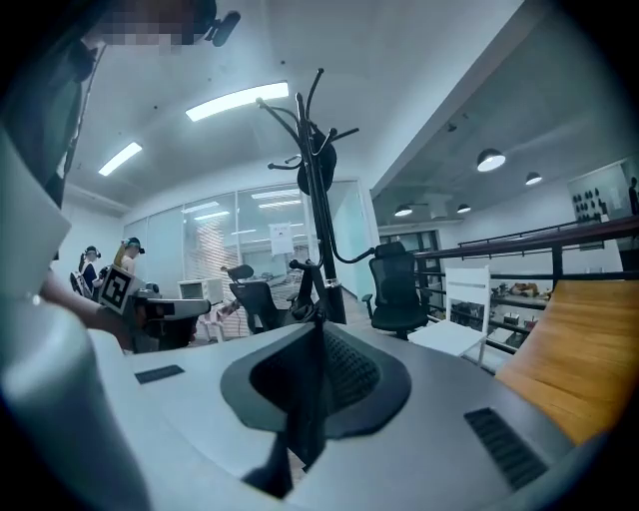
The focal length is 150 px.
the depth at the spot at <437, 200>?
Its depth is about 389 centimetres.
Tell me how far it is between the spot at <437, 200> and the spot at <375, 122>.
approx 357 centimetres
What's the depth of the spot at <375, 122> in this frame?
175 centimetres or so.
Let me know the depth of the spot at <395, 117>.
I'd say 132 centimetres.
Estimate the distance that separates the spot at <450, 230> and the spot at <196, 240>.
It's about 771 centimetres.
